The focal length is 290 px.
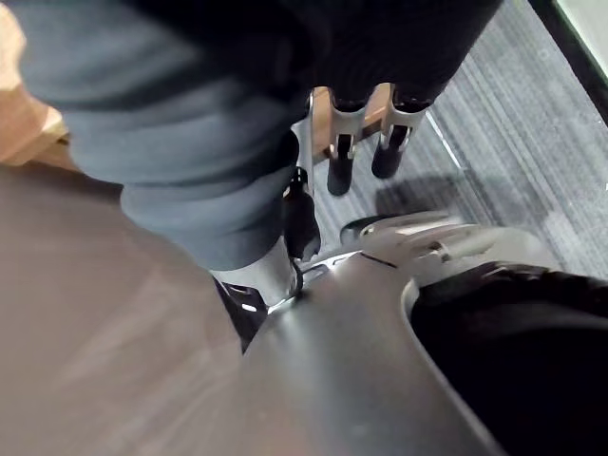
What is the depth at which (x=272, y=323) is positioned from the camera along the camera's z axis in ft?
0.338

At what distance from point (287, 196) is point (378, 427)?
95 mm

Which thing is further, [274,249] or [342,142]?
[342,142]

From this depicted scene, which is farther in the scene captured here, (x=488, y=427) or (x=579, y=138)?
(x=579, y=138)

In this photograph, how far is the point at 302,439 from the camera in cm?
6.1

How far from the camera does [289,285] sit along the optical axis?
109 millimetres

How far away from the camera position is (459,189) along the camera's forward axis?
601 millimetres

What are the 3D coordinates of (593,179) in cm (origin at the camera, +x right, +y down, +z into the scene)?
(57.1, -11.7, 54.2)

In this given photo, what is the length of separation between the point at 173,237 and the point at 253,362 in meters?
0.051

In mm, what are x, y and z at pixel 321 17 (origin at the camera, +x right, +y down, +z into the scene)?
(5, -47, 60)

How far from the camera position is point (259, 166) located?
63 mm

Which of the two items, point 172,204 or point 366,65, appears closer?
point 172,204

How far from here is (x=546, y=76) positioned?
1.745ft

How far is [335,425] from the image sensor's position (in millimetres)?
60

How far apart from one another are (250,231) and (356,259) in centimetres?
7.7

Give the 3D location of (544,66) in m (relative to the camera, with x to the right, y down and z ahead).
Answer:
(0.465, -0.326, 0.527)

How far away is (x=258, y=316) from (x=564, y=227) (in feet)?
2.347

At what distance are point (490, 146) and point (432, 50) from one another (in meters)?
0.623

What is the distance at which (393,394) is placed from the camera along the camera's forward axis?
0.200 feet

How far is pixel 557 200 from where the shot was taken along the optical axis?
1.847 ft

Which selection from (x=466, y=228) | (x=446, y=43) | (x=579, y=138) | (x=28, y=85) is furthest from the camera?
(x=579, y=138)

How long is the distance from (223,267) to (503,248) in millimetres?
161

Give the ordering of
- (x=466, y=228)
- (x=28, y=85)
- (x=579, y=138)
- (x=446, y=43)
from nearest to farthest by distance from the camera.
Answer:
(x=28, y=85), (x=446, y=43), (x=466, y=228), (x=579, y=138)
